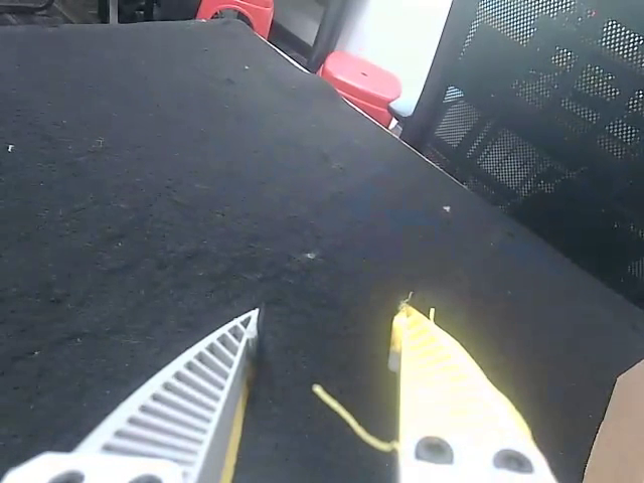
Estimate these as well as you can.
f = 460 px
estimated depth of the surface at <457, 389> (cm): 9.5
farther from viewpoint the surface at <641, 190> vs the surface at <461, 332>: surface at <641, 190>
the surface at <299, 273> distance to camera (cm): 27.9
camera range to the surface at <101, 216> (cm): 25.5
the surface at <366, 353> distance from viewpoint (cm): 25.6
